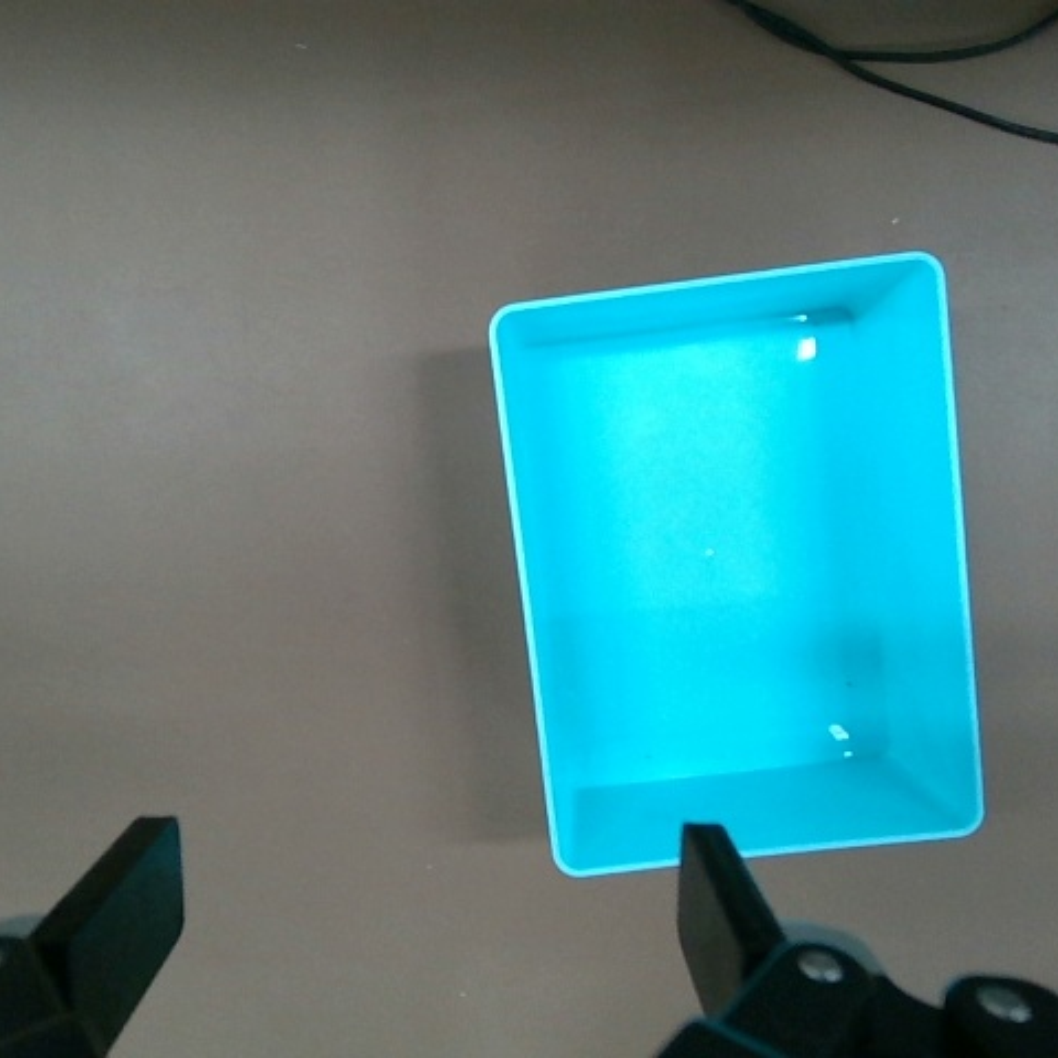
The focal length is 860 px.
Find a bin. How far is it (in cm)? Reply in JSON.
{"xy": [730, 552], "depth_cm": 55.8}
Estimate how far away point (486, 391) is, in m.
0.558
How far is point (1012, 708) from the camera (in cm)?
56.2
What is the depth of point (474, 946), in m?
0.595
